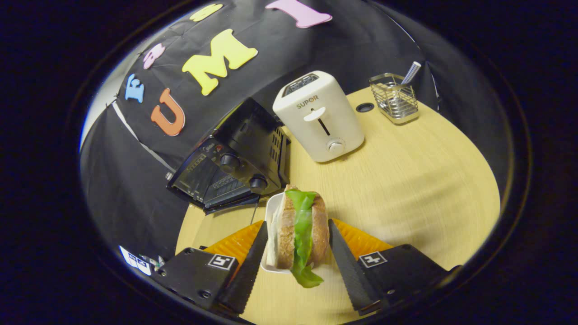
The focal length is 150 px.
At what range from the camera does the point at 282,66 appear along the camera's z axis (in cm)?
44.3

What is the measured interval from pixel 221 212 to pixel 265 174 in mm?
294

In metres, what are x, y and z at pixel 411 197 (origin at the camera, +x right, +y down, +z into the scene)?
(0.169, 0.049, 0.144)

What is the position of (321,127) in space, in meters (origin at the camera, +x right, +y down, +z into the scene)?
(0.048, -0.068, 0.213)

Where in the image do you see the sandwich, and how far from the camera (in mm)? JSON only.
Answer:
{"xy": [300, 233], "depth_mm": 103}

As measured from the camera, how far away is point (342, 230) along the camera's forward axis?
111 millimetres

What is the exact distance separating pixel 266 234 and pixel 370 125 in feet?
1.023

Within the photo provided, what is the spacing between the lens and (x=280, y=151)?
1.124ft

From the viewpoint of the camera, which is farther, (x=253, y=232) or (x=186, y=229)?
(x=186, y=229)

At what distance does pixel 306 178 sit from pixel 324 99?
0.586 feet

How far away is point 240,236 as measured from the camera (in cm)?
10.5

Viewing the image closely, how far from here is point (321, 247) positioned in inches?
3.82

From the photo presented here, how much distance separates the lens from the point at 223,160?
0.704 feet

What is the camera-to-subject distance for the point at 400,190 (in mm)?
163

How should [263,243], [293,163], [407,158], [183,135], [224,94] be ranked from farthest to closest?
[183,135] > [224,94] > [293,163] > [407,158] > [263,243]

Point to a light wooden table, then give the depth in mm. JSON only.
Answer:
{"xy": [407, 181], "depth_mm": 163}

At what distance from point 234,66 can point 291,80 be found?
275 millimetres

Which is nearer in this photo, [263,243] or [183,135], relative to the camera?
[263,243]

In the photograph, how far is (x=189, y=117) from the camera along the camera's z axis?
2.095ft
